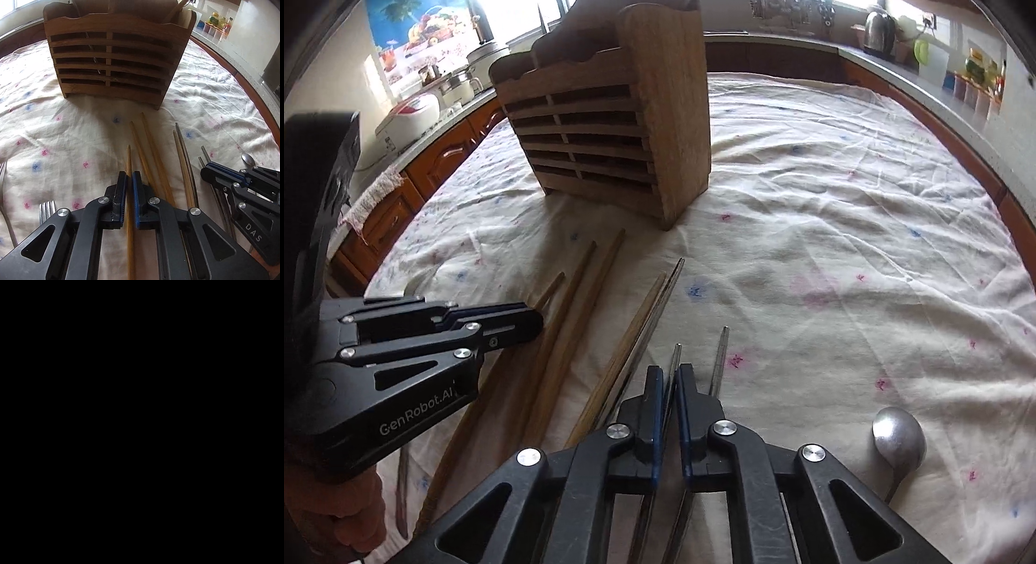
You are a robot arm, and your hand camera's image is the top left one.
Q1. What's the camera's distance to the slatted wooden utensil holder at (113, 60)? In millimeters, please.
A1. 122 millimeters from the camera.

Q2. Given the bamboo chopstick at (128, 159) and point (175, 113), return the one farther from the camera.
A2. It's point (175, 113).

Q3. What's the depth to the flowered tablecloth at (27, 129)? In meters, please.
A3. Roughly 0.125 meters.

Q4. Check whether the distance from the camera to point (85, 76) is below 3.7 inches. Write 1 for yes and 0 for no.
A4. 0

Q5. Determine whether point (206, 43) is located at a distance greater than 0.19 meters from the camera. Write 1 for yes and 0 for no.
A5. 1

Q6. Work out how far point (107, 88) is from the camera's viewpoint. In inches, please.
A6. Somewhere near 6.1 inches.

